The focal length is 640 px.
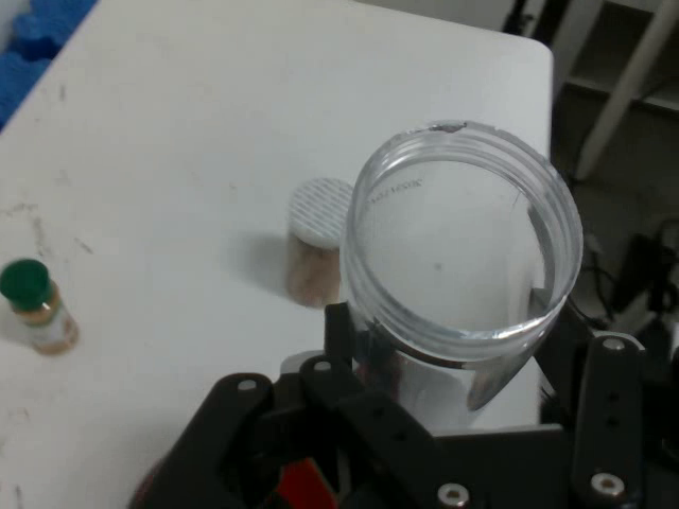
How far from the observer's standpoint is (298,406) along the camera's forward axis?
5.44 inches

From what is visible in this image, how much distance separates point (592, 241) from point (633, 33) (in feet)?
1.495

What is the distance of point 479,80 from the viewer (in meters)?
0.818

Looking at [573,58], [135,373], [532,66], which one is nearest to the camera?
[135,373]

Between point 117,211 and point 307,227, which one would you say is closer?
point 307,227

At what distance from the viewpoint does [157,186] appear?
0.671 metres

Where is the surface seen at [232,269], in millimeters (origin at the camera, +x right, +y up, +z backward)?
(-105, -15, -623)

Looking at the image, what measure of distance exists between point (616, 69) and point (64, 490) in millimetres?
1306

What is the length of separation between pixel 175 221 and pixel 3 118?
0.297 meters

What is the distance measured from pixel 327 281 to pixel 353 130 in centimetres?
24.5

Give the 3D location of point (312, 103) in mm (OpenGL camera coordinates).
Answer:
(-33, 180, -764)

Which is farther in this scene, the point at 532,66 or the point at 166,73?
the point at 532,66

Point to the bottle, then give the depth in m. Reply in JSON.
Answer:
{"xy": [35, 309], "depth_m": 0.494}

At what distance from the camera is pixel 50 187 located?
25.87 inches

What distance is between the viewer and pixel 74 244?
2.039 ft

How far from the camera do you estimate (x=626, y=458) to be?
0.104 metres

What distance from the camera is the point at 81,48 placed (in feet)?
2.543

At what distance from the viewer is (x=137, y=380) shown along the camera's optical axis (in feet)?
1.811
